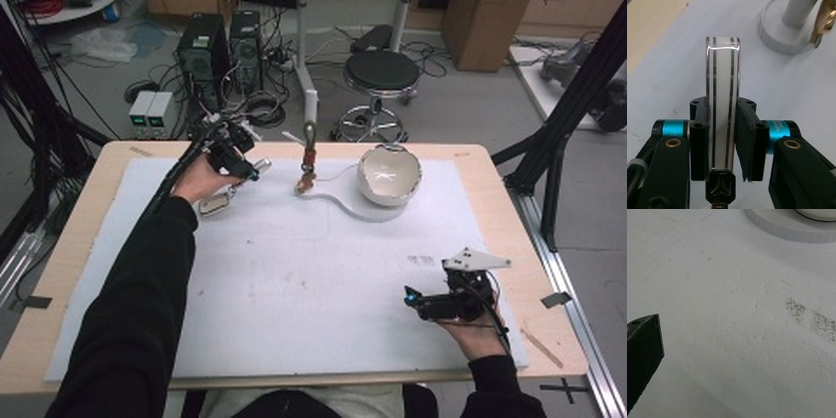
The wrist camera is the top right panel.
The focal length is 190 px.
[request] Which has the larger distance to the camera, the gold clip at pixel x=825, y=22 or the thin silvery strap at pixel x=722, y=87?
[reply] gold clip
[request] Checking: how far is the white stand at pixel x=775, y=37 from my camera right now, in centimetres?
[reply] 17.7
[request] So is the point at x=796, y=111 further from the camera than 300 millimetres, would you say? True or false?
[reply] false
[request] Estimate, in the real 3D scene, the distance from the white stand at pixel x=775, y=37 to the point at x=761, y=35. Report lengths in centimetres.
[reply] 1.6
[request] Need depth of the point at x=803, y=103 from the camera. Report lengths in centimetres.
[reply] 17.5
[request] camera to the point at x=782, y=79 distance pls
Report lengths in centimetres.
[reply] 18.0
